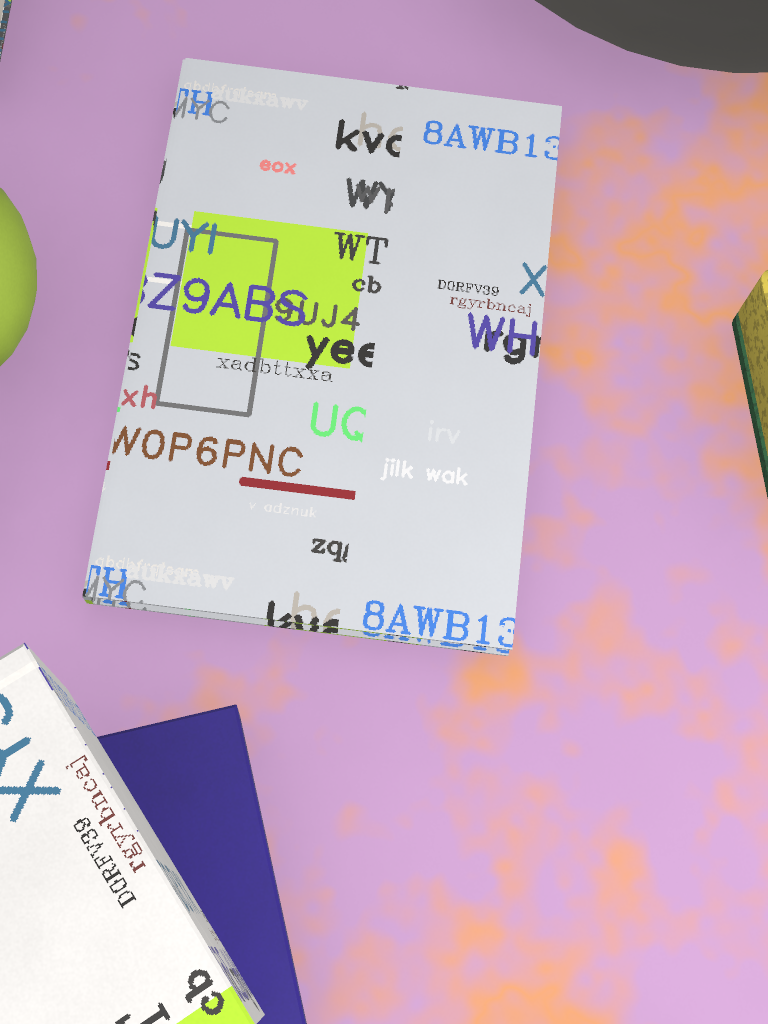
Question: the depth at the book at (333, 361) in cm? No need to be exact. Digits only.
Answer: 41

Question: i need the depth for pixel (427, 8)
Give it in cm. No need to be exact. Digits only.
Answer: 46

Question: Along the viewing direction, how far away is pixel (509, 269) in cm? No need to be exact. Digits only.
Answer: 43

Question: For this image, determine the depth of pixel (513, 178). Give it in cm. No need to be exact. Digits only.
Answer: 43

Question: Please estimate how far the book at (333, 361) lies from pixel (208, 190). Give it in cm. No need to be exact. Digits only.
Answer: 7

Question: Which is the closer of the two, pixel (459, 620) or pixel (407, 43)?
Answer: pixel (459, 620)

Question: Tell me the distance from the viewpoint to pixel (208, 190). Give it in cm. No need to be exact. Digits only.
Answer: 43

